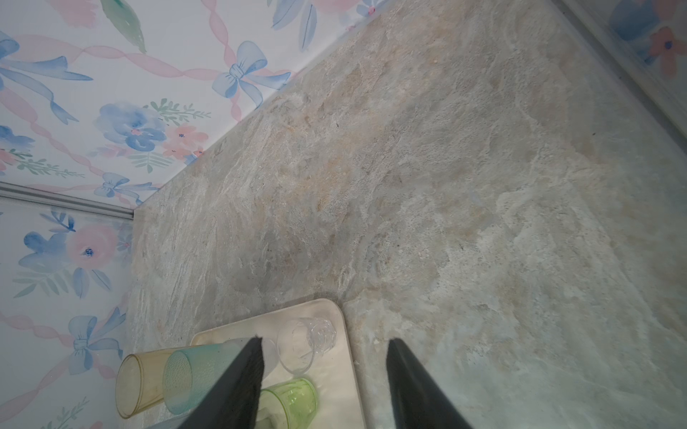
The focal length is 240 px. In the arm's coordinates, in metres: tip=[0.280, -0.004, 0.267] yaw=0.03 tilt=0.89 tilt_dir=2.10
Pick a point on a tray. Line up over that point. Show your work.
Tray: at (330, 373)
Spot straight below the gripper: (432, 311)
Gap right in the picture ≈ -0.154 m
Gap up in the picture ≈ -0.088 m
Picture right, in the arm's axes = (cos(yaw), sin(yaw)) = (cos(0.03), sin(0.03)) = (1.000, 0.030)
Picture up, in the arm's axes = (-sin(yaw), cos(yaw)) = (-0.030, 1.000)
Move = gap right × picture right + gap up × picture up = -0.154 × (1.000, 0.030) + (-0.088) × (-0.030, 1.000) = (-0.151, -0.093) m
Target = tip + move = (0.280, -0.004) + (-0.151, -0.093) = (0.129, -0.097) m
Length of the move = √((-0.151)² + (-0.093)²) = 0.177 m
Lined up already (within 0.02 m)? 0.177 ≥ 0.02, so no
